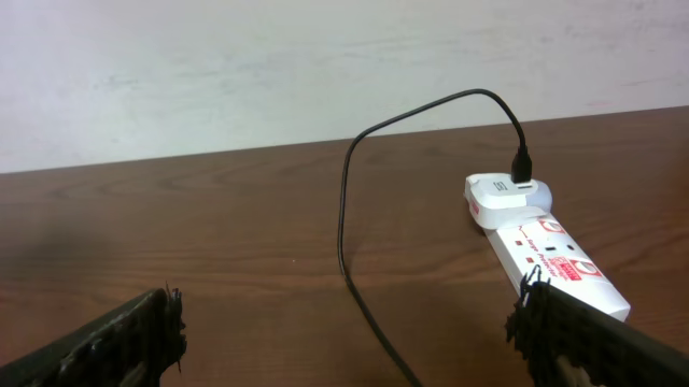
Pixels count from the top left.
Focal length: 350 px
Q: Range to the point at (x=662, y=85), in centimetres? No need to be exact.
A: The camera is 57cm from the point at (x=662, y=85).
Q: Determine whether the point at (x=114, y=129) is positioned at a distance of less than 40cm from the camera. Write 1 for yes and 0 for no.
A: 0
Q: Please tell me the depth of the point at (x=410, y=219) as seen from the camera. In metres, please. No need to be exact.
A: The camera is 0.40m from the point at (x=410, y=219).
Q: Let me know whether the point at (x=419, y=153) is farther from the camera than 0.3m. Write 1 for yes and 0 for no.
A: 1
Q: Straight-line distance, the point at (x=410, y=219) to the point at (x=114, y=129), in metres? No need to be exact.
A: Just about 0.55m.
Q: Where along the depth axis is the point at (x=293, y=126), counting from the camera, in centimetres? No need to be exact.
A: It's roughly 61cm from the lens.
